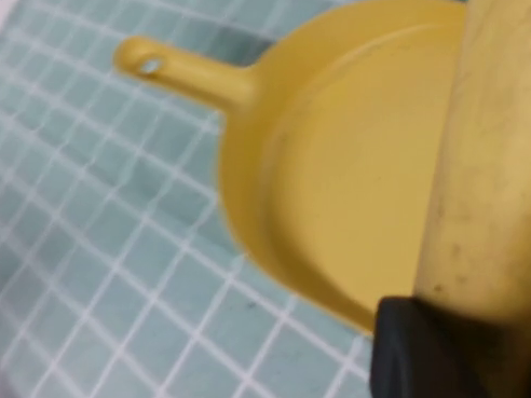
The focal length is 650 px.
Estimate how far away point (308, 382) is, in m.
0.356
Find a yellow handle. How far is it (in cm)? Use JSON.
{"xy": [225, 86], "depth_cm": 43.2}
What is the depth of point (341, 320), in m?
0.359
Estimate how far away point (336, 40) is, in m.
0.424
